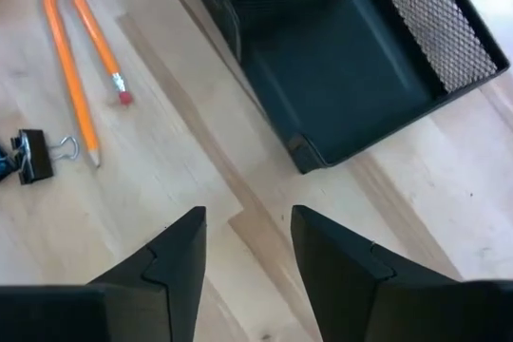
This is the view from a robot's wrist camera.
Input: How far is the orange pencil located at [73, 84] from the end effector fingertips? A rough figure will do. Don't use digits.
Output: seventeen centimetres
Input: The binder clip located at [33, 160]: still ahead of the fingertips after they advance 4 centimetres in the direction they face? Return a boolean.
Output: true
Input: how much to nudge the hand left or right for the binder clip located at [33, 160]
A rough figure will do. Don't use digits.
Output: thirteen centimetres to the left
